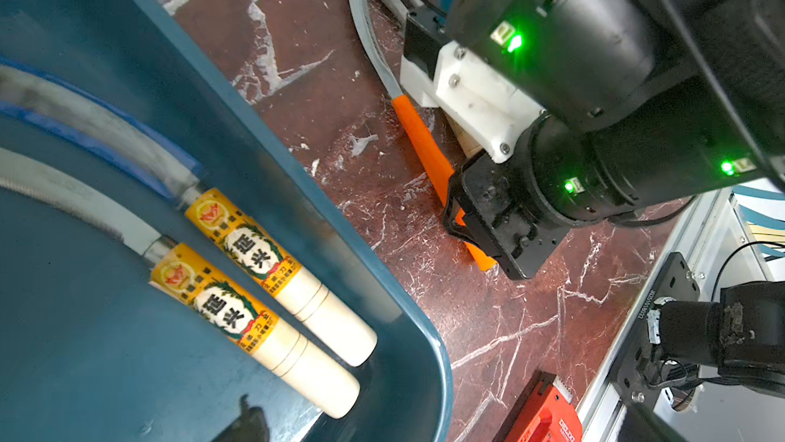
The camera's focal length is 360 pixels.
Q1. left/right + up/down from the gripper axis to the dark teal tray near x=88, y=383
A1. 0.170 m to the left / 0.056 m down

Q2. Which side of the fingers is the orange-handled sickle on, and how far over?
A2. 0.008 m to the left

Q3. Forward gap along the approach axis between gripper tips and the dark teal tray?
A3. 0.057 m

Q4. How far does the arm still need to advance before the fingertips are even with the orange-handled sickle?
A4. 0.200 m

